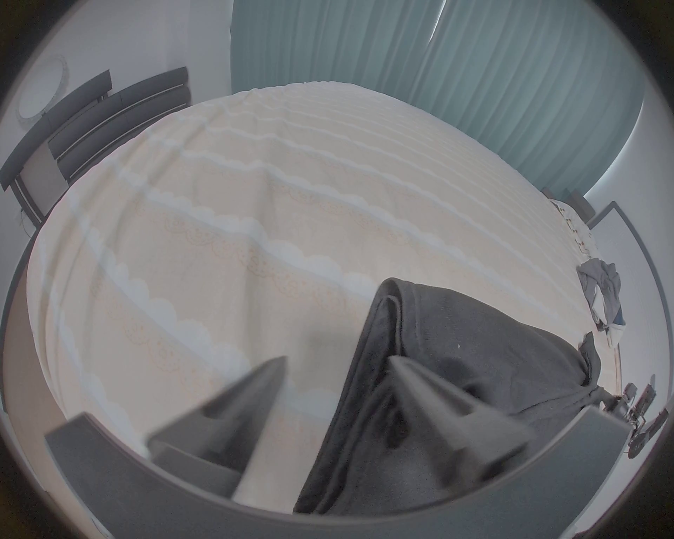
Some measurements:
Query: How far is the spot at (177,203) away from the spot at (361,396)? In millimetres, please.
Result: Around 206 mm, point to point.
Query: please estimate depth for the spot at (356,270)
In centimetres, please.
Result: The depth is 13 cm.
